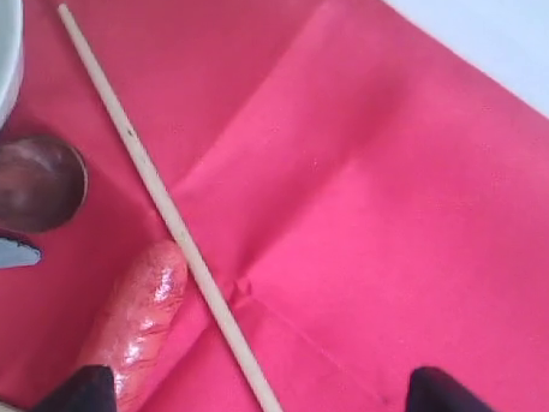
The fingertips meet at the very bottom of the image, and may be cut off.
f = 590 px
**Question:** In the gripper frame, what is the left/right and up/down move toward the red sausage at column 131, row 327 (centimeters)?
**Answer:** Move the gripper 4.9 cm left and 3.5 cm down.

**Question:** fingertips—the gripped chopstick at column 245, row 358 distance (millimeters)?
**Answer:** Estimated at 125 mm.

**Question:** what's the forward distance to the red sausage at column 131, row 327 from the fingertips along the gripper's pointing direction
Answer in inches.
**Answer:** Approximately 4.0 in.

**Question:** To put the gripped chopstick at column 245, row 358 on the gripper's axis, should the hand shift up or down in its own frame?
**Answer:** The gripper should go down.

